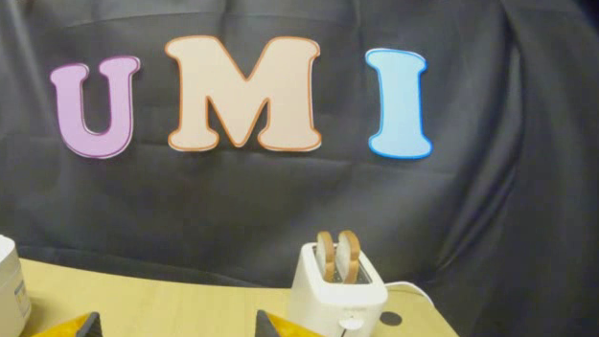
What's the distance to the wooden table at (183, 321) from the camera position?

roughly 48.9cm

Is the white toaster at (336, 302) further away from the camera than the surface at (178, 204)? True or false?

false

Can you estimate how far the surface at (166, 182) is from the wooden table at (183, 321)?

roughly 39.4cm

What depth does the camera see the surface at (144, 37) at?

roughly 65.1cm

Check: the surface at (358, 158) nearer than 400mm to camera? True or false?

false

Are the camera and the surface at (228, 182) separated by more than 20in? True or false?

true

